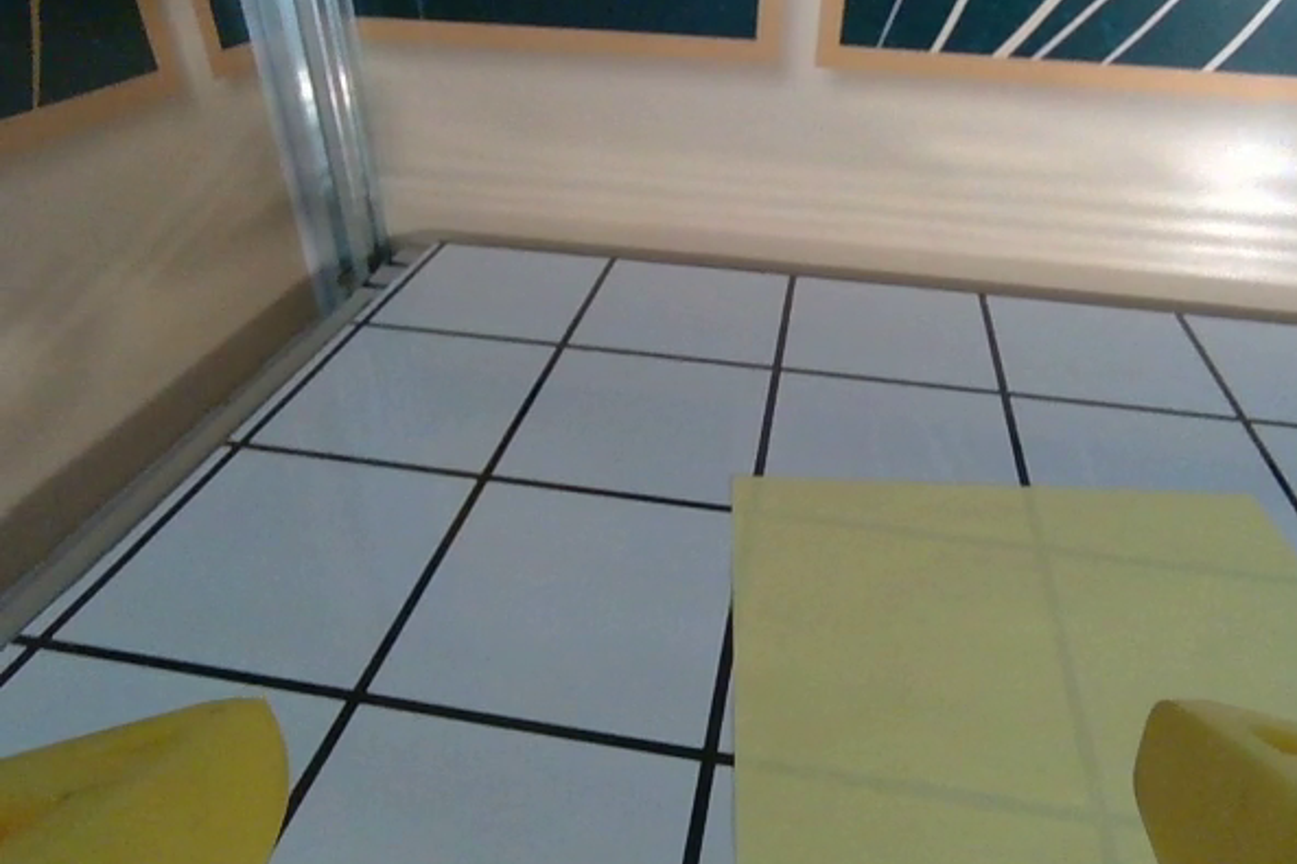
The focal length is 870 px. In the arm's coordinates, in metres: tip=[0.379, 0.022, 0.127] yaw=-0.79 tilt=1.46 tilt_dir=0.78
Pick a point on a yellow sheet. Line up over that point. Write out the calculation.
Yellow sheet: at (954, 652)
Going straight down, the gripper lands: below the image
Gap right in the image ≈ 0.080 m
Gap up in the image ≈ 0.123 m
Image right, in the arm's axes = (cos(yaw), sin(yaw)) = (cos(-0.79), sin(-0.79)) = (0.704, -0.710)
Image up, in the arm's axes = (-sin(yaw), cos(yaw)) = (0.710, 0.704)
Move = gap right × image right + gap up × image up = 0.080 × (0.704, -0.710) + 0.123 × (0.710, 0.704) = (0.144, 0.030) m
Target = tip + move = (0.379, 0.022) + (0.144, 0.030) = (0.523, 0.052) m
Length of the move = √(0.144² + 0.030²) = 0.147 m
Lined up to begin with (within 0.02 m)? 0.147 ≥ 0.02, so no
